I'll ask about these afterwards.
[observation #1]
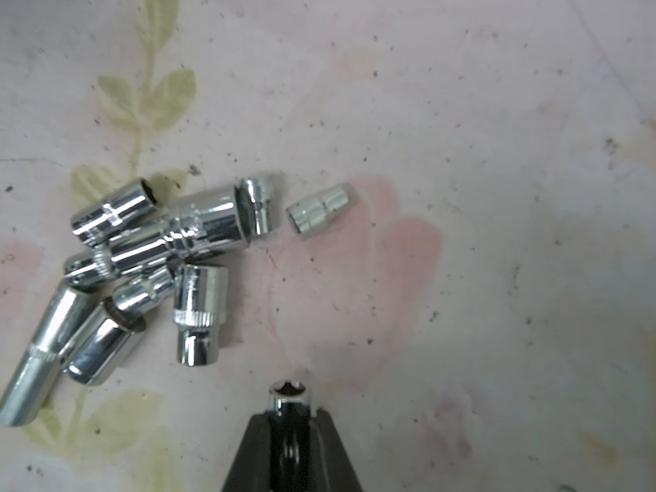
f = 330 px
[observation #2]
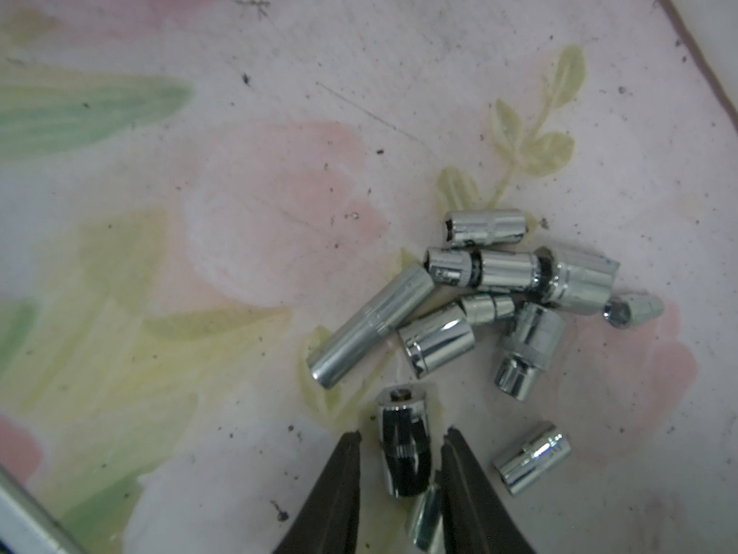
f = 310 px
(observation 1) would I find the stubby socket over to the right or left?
left
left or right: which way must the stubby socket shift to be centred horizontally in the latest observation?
left
